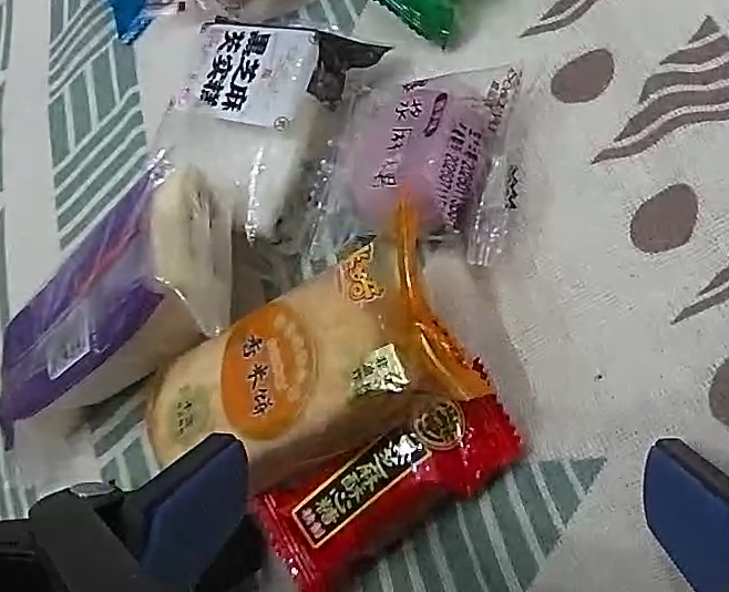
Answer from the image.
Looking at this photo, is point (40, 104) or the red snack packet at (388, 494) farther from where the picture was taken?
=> Point (40, 104).
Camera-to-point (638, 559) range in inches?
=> 6.0 inches.
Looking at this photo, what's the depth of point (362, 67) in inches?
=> 8.8 inches.
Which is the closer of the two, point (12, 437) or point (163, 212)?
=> Point (163, 212).
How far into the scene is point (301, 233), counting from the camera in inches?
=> 8.4 inches.
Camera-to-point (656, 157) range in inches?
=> 6.9 inches.
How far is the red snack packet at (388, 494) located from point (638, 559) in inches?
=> 2.2 inches.
